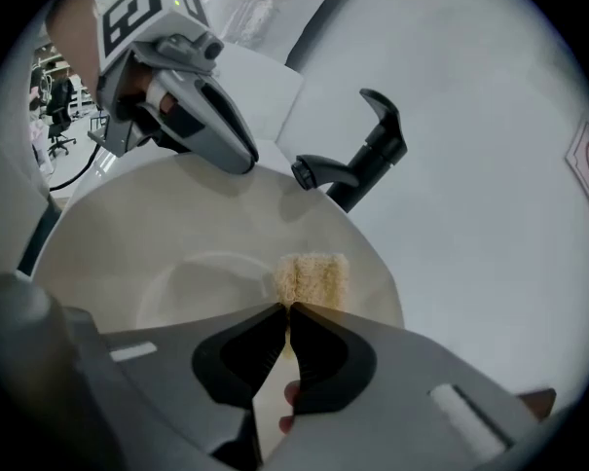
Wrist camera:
What distance is the faucet at <365, 151> from the camera at? Answer in a sentence. The depth is 0.133 meters.
What distance is the yellow sponge at <312, 275> from the camera at? Answer in a sentence. The depth is 0.118 meters.
What distance is the pan at <165, 247> from the camera at? Answer in a sentence. The depth is 0.123 meters.
What distance is pixel <405, 204> from the camera at? Answer in a sentence. The depth is 0.195 meters.
What distance is pixel <327, 218> from the camera at? Answer in a sentence. The depth is 0.151 meters.
What distance is pixel <329, 200> from the camera at? Answer in a sentence. The depth is 0.146 meters.
Would you say pixel <247, 181> lies more than 0.3 meters from where the camera is? Write 1 for yes and 0 for no. 0
From where the camera stands, is pixel <257, 118> or pixel <383, 305> closer? Answer in a sentence. Pixel <383, 305> sits closer.
